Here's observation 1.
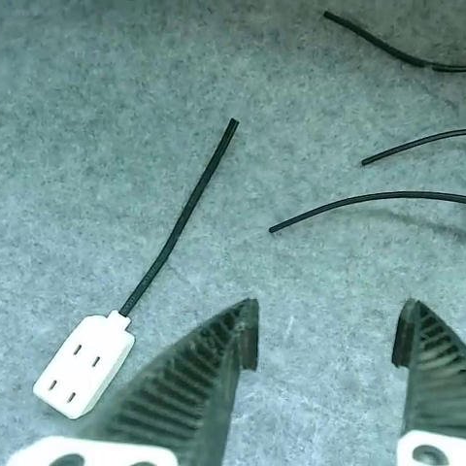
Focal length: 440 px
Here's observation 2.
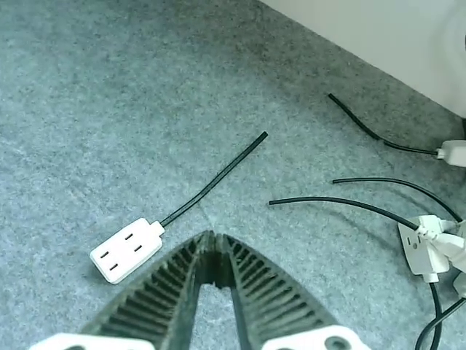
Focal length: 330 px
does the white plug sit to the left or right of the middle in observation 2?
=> left
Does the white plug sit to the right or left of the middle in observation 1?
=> left
